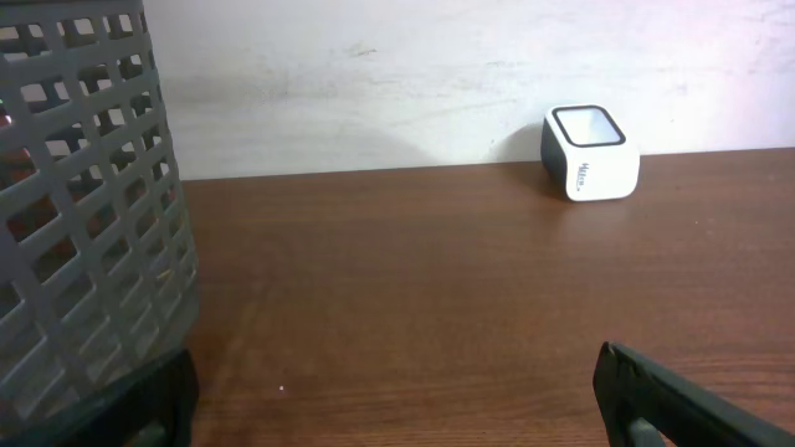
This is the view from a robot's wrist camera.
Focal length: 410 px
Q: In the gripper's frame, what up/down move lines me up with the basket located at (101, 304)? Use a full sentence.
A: The up/down offset of the basket located at (101, 304) from the tool axis, in the end effector's frame, is 6.4 cm down.
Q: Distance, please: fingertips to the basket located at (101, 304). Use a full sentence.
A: Right now, the basket is 20.5 cm from the gripper tips.
